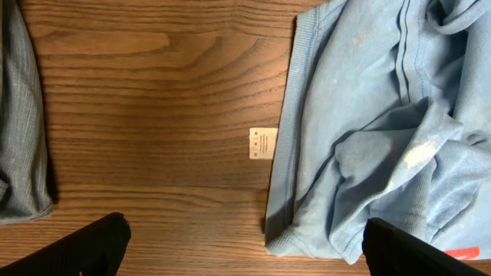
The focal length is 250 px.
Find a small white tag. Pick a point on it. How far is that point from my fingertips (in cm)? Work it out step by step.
Where the fingertips would meet: pixel (243, 226), depth ≈ 9.5 cm
Small white tag: pixel (261, 135), depth ≈ 20.4 cm
Ahead = object depth - fingertip depth = 20.4 - 9.5 = 10.9 cm
Right of the fingertips ≈ 1.4 cm
Down from the fingertips ≈ -3.7 cm
Distance = sqrt(ahead^2 + right^2 + down^2) = sqrt(10.9^2 + 1.4^2 + (-3.7)^2) = 11.6 cm
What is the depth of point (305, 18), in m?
0.183
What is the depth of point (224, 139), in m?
0.204
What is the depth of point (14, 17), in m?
0.173
